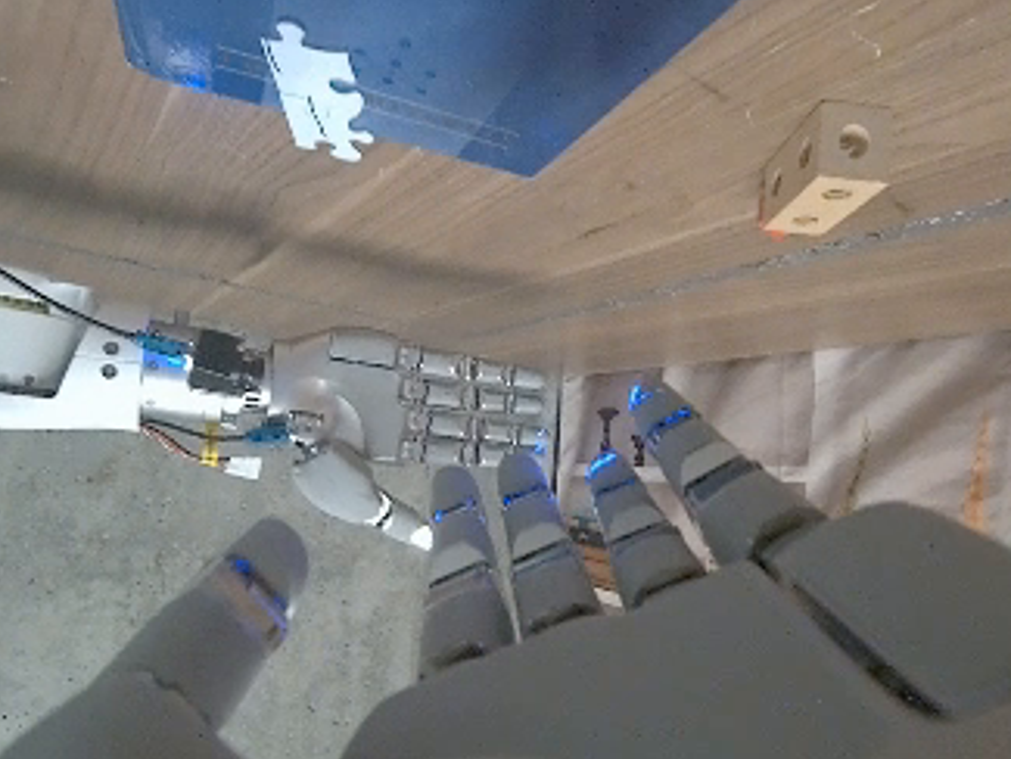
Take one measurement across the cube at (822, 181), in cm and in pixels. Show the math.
Actual size ≈ 5.7 cm
Edge pixels: (819, 235), (828, 101)
Apparent size = √((828 - 819)² + (235 - 101)²) = 134 px
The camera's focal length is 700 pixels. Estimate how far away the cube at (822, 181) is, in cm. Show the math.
Depth = focal length · actual size / apparent size = 700 · 5.7 / 134 = 29.8 cm
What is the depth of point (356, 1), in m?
0.21
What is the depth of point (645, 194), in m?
0.38
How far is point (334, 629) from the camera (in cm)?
96.5
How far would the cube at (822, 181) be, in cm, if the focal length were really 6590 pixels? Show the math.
Depth = focal length · actual size / apparent size = 6590 · 5.7 / 134 = 280.3 cm
